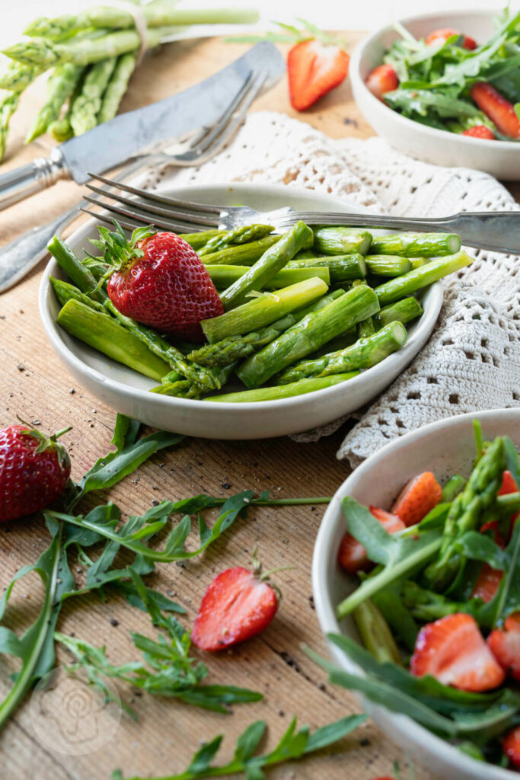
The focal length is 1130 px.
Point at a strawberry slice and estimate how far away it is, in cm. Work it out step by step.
Position in the image: (456, 654)
Endpoints: (419, 634), (502, 681)
Apparent span = √((502 - 419)² + (681 - 634)²) = 95 px
Real span ≈ 3.0 cm
Depth = focal length × real span / apparent span = 1130 × 3.0 / 95 = 35.7 cm
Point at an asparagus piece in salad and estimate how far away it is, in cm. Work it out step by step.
Position in the image: (255, 337)
Endpoints: (199, 362), (344, 291)
Apparent span = √((344 - 199)² + (362 - 291)²) = 161 px
Real span ≈ 6.6 cm
Depth = focal length × real span / apparent span = 1130 × 6.6 / 161 = 46.3 cm
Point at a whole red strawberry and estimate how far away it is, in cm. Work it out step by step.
Position in the image: (162, 283)
Endpoints: (101, 228), (205, 319)
Apparent span = √((205 - 101)² + (319 - 228)²) = 138 px
Real span ≈ 5.6 cm
Depth = focal length × real span / apparent span = 1130 × 5.6 / 138 = 45.9 cm
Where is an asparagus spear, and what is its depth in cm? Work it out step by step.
Position in the image: (127, 19)
Endpoints: (27, 28), (256, 11)
Apparent span = √((256 - 27)² + (28 - 11)²) = 230 px
Real span ≈ 14.5 cm
Depth = focal length × real span / apparent span = 1130 × 14.5 / 230 = 71.2 cm
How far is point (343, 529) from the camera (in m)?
0.385
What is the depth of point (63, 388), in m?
0.496
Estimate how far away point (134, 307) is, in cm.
46.1
